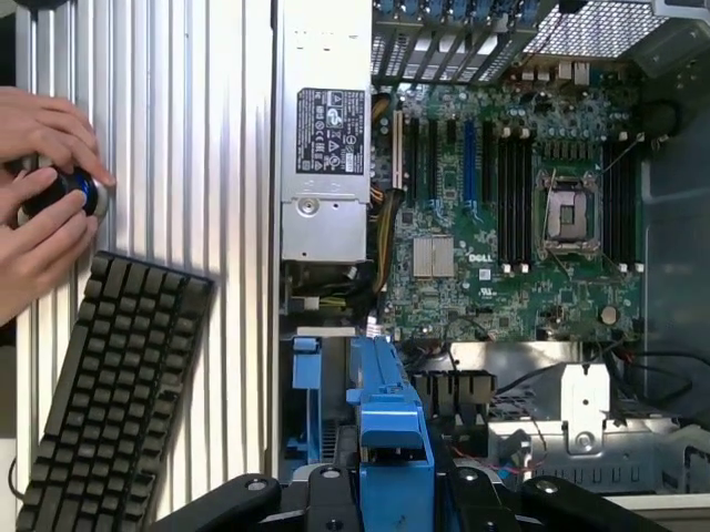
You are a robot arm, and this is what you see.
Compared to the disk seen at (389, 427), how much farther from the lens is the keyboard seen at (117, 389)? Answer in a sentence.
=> The gap is 12.6 in.
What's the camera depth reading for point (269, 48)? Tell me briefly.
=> 18.9 in from the camera.
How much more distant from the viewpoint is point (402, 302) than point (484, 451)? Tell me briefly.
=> 2.8 in farther.
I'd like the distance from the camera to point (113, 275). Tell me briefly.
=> Roughly 17.6 in.
